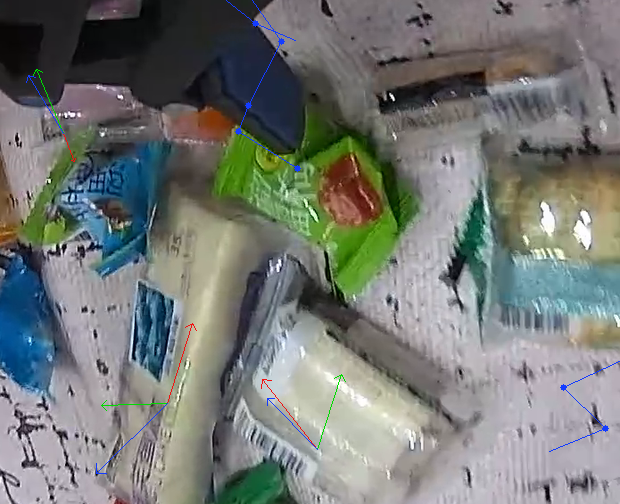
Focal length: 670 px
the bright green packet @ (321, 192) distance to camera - 172 mm
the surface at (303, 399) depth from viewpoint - 195 mm
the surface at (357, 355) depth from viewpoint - 189 mm
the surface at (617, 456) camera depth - 189 mm
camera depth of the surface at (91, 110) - 197 mm
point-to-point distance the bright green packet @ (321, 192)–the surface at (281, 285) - 39 mm
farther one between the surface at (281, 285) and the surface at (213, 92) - the surface at (281, 285)
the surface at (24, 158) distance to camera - 228 mm
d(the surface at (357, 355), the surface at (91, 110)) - 111 mm
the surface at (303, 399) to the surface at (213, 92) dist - 111 mm
